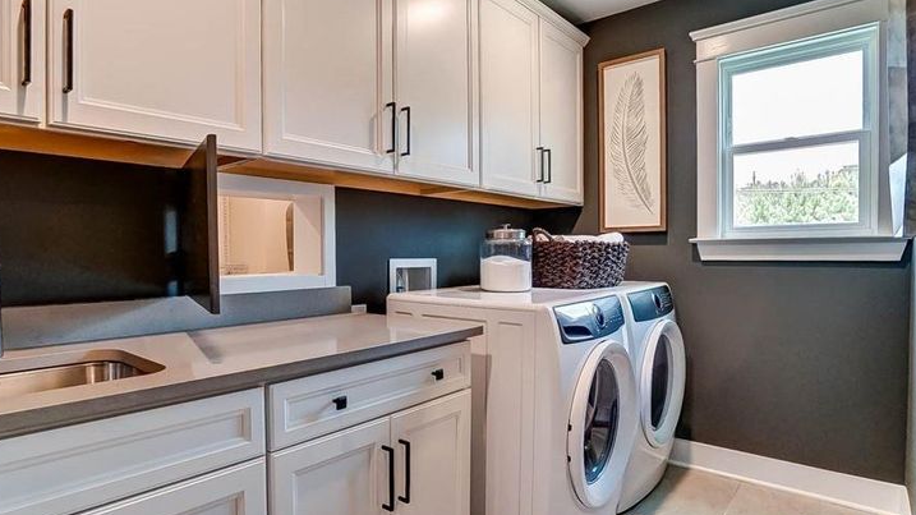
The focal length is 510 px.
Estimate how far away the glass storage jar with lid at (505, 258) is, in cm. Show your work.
Endpoints: (505, 225), (505, 292)
Real size ≈ 28.2 cm
Size in the image = 292 − 225 = 67 px
Distance = focal length × real size ÷ size in the image = 510 × 28.2 ÷ 67 = 214.7 cm
